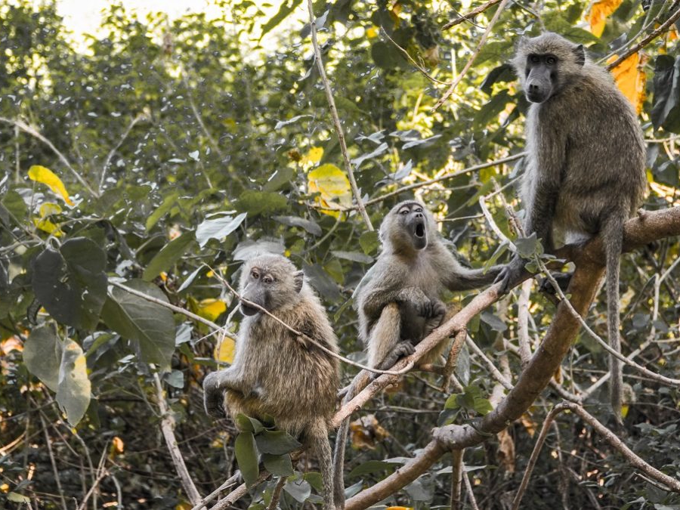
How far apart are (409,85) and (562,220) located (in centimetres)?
422

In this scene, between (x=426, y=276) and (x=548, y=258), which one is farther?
(x=426, y=276)

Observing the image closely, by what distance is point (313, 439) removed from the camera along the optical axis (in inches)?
183

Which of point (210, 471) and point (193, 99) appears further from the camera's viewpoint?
point (193, 99)

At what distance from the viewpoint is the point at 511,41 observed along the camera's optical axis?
6.39 m

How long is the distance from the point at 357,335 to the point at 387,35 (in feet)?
11.2

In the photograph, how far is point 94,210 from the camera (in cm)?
589

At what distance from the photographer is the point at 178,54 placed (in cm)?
1111

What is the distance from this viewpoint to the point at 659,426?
7652 mm

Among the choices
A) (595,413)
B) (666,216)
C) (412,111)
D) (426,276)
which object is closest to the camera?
(666,216)

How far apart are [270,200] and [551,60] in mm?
1969

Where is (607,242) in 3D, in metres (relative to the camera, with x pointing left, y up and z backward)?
(-1.50, 0.07, -4.77)

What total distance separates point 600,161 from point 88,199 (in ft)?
14.4

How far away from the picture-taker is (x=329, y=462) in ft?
14.8

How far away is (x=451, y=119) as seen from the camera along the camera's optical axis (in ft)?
28.0

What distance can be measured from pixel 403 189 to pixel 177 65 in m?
5.99

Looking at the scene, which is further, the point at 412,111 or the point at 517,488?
the point at 412,111

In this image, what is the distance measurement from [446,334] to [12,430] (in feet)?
18.6

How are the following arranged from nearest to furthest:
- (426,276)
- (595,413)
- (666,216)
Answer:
(666,216) < (426,276) < (595,413)

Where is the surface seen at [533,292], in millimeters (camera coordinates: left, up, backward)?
(-1984, -379, -8691)

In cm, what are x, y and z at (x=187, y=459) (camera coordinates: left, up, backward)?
(151, -202, -834)

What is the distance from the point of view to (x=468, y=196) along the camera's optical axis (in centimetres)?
676

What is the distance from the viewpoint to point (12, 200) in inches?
205
